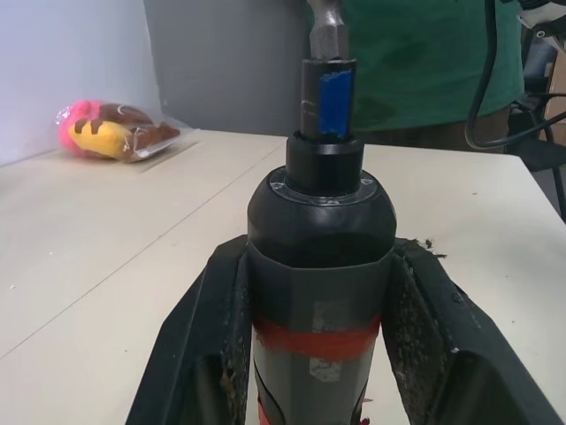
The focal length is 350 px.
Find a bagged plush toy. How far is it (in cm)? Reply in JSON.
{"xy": [118, 132], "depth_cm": 56.3}
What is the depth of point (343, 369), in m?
0.082
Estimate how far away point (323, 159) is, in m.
0.068
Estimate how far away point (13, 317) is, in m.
0.252
